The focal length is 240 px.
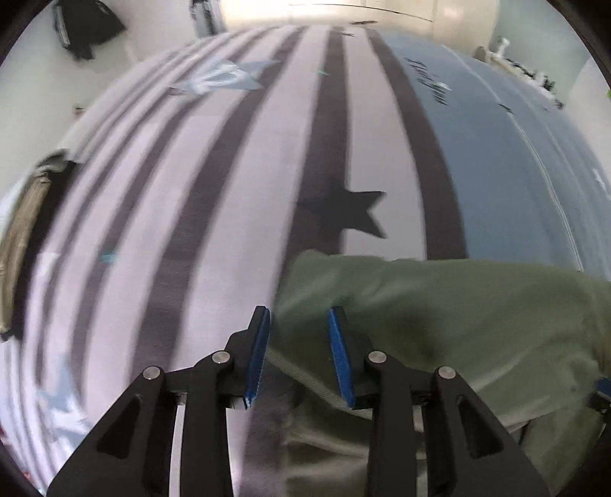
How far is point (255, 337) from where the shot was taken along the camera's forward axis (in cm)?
8.6

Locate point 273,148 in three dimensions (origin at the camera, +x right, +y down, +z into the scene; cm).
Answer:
(-2.2, -8.0, 15.9)

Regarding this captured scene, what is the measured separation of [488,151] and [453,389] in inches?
9.55

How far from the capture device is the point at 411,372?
66mm

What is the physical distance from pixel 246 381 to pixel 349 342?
4.1cm

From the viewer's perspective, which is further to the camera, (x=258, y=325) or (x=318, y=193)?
(x=318, y=193)

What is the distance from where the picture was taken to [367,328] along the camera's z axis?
0.13 metres

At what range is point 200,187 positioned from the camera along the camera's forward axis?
14.4 centimetres

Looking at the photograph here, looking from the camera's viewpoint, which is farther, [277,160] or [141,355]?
[277,160]

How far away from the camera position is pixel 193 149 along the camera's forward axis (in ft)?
0.51

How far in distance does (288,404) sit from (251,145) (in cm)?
17.5

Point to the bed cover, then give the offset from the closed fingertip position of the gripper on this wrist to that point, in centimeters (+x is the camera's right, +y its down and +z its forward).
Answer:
(228,190), offset (-4.9, -7.8, 1.3)

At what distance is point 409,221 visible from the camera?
142mm

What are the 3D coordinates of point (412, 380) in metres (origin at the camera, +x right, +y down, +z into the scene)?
(0.035, 0.040, 0.063)

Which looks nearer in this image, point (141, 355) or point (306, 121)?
point (141, 355)

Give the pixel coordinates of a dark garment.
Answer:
(88, 27)

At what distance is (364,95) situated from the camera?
0.19m

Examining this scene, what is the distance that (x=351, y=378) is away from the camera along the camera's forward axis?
6.8cm
